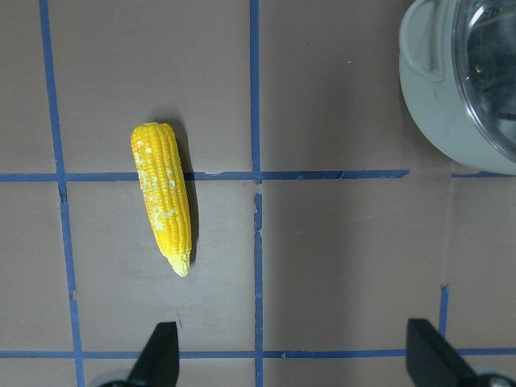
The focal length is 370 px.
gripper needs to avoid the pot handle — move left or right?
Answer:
left
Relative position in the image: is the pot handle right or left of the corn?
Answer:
right
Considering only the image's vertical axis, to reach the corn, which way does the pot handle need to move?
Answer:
down
